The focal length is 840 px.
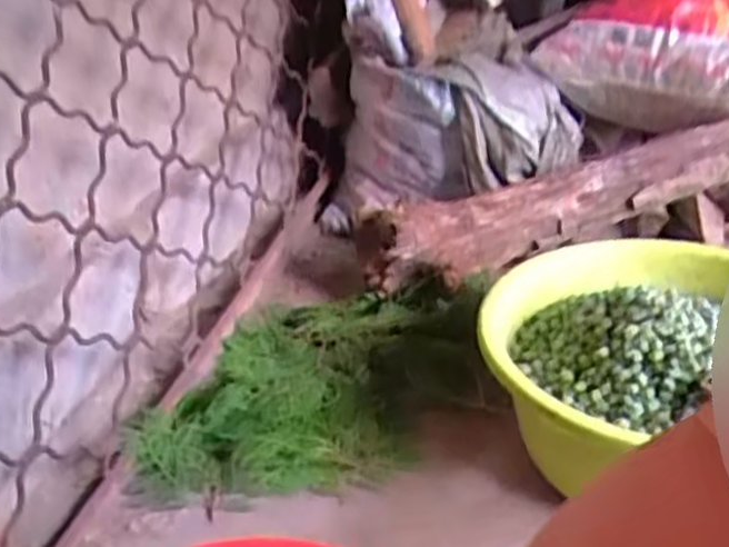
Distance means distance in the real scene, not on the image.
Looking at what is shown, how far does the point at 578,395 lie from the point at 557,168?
589mm

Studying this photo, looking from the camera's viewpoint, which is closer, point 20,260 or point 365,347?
point 20,260

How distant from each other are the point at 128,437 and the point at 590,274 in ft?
2.110

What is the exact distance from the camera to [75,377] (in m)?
1.052

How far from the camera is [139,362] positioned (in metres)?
1.143

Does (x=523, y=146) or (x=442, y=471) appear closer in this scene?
(x=442, y=471)

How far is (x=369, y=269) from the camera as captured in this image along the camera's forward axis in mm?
1381

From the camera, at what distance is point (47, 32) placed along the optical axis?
2.957 ft

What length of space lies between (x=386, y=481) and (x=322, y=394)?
155 millimetres

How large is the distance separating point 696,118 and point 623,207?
186 mm

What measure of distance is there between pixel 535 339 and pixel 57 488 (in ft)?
1.958

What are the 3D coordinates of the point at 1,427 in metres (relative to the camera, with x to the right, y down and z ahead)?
(-0.385, 0.163, 0.910)

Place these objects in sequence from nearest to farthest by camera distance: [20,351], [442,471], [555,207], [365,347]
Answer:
[20,351]
[442,471]
[365,347]
[555,207]

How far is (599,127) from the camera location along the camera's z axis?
159.8cm

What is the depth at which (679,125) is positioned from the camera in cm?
134.5

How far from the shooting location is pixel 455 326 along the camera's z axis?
1197mm

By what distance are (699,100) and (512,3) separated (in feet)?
1.400

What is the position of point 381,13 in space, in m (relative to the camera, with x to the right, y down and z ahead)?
(0.033, -0.489, 1.585)

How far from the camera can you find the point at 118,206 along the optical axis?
1.168 metres

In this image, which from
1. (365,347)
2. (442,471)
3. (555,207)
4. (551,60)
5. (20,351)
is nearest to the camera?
(20,351)

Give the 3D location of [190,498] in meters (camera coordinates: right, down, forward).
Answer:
(-0.210, 0.272, 1.026)

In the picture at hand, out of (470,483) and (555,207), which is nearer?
(470,483)

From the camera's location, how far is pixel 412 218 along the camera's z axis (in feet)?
4.347
